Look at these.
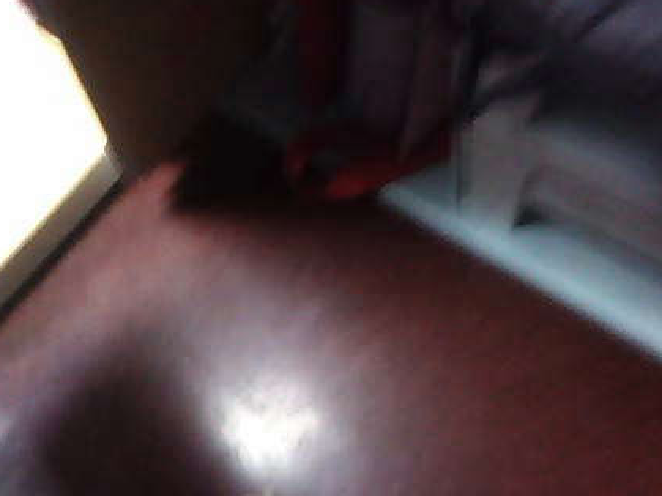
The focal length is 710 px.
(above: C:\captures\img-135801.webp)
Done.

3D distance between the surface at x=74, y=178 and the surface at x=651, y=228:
20 cm
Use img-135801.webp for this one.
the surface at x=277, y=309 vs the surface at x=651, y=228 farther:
The surface at x=277, y=309
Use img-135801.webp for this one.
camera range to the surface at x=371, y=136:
26 cm
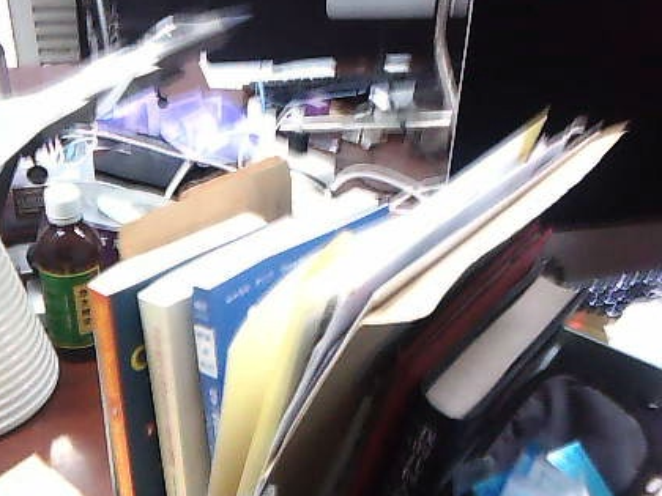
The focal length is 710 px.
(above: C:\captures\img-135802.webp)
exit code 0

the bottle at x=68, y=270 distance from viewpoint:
65 cm
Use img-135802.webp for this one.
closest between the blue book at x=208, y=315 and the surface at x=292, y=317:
The surface at x=292, y=317
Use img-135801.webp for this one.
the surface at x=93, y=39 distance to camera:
19 cm
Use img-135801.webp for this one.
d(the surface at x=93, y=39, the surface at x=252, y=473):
14 cm
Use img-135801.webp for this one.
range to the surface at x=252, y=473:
23 cm
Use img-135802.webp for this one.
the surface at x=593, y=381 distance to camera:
46 cm
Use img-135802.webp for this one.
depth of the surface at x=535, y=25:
59 cm
